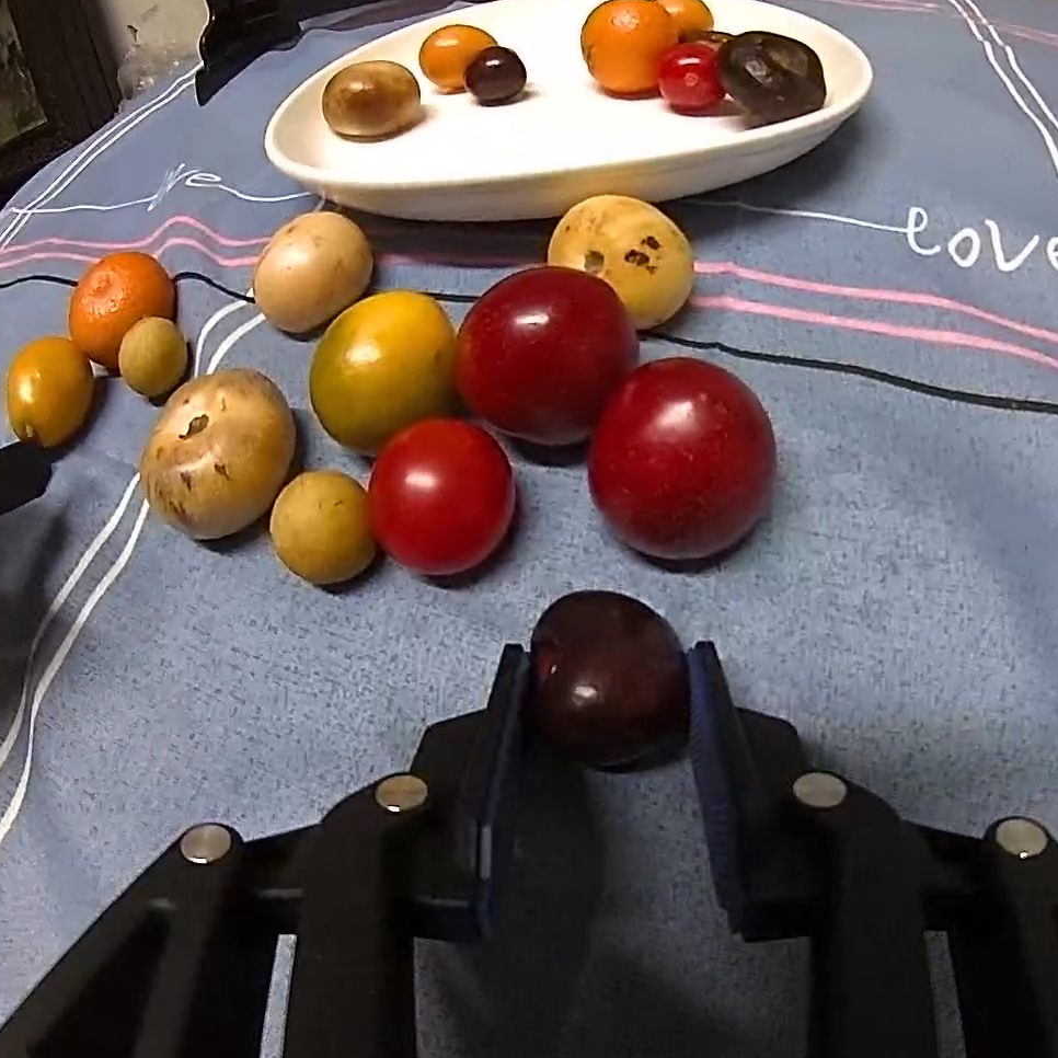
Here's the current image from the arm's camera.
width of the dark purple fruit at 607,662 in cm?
2.6 centimetres
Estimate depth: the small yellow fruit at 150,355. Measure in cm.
17.8 centimetres
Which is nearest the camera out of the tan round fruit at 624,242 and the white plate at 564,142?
The tan round fruit
